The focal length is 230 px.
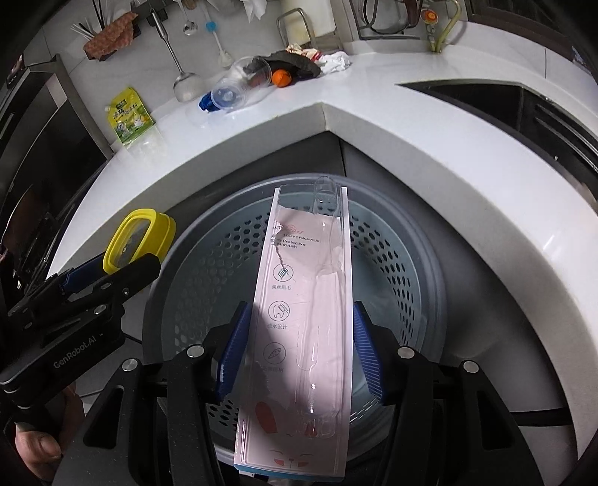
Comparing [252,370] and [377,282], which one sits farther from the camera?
[377,282]

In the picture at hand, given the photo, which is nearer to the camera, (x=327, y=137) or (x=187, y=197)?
(x=187, y=197)

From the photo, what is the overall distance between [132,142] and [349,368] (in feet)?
2.57

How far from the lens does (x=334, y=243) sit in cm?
15.3

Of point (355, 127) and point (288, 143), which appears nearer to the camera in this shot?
point (355, 127)

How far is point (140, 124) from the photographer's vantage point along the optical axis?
504mm

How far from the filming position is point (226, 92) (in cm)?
22.6

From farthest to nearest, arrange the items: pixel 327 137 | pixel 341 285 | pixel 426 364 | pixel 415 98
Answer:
pixel 327 137, pixel 415 98, pixel 341 285, pixel 426 364

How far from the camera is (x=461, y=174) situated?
93 millimetres

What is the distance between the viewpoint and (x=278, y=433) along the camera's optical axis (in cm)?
8.4

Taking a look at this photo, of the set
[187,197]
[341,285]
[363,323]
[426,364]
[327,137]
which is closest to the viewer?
[426,364]

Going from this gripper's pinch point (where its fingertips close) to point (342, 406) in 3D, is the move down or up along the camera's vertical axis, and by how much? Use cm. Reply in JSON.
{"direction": "down", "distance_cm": 3.7}

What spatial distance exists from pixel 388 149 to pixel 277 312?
134 millimetres

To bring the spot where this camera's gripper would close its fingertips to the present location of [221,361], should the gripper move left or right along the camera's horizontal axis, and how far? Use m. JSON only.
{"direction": "left", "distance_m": 0.029}

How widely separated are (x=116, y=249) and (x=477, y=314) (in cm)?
29.0

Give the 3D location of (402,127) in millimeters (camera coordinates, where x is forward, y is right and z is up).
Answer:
(130, 71, 88)

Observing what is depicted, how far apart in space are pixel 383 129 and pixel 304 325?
13.8cm

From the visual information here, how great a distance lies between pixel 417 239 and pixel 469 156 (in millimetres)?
72

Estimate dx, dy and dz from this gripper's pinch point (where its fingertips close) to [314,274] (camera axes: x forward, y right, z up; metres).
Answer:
(0.008, 0.007, 0.025)

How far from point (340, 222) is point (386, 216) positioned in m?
0.05

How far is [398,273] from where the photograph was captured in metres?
0.20

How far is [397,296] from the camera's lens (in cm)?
21.5

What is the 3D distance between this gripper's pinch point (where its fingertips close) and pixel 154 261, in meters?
0.10

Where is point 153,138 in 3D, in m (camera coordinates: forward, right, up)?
(0.363, -0.309, 0.246)

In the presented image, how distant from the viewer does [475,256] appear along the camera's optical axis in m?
0.12

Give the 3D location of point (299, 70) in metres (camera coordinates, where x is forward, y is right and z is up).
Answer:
(0.259, -0.002, 0.273)

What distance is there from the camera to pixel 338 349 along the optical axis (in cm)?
11.0
